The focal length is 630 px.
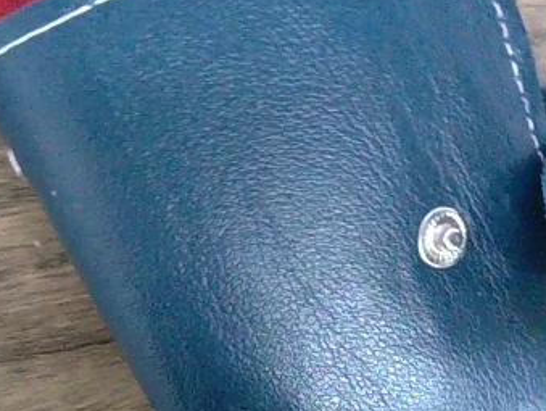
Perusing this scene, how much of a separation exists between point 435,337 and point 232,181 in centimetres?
3.9

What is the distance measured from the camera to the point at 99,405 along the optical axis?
99mm

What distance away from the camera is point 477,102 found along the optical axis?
95mm

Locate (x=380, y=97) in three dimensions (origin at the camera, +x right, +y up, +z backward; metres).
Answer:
(0.015, 0.015, -0.090)

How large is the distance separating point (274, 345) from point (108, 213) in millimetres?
29

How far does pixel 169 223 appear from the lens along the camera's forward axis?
0.083 m

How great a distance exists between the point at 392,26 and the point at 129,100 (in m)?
0.038

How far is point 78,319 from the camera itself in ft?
0.322

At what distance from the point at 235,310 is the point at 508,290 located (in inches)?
1.70

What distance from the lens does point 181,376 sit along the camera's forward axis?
0.283 feet

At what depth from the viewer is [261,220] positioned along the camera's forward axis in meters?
0.086

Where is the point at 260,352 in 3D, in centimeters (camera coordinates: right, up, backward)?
(-0.2, -2.1, -8.7)

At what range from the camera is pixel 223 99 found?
8.4 centimetres

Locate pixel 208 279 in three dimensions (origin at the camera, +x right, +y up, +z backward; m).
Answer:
(-0.009, -0.010, -0.085)

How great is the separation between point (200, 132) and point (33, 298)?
0.039 m

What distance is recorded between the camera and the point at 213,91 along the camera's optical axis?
0.274 feet

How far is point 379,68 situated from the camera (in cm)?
9.0

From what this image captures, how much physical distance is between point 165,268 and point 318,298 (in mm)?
22
